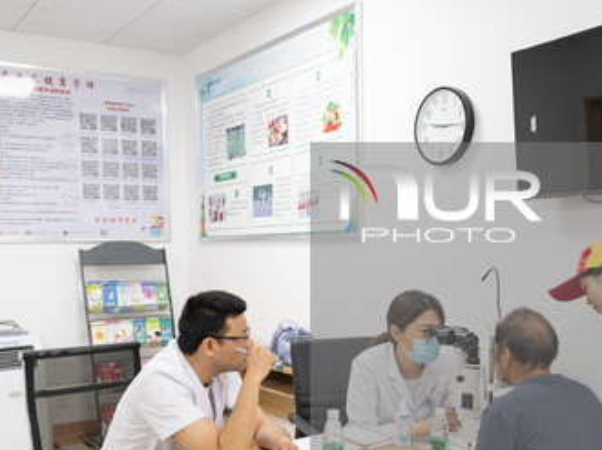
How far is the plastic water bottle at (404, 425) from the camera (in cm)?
239.1
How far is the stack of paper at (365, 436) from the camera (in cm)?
243.8
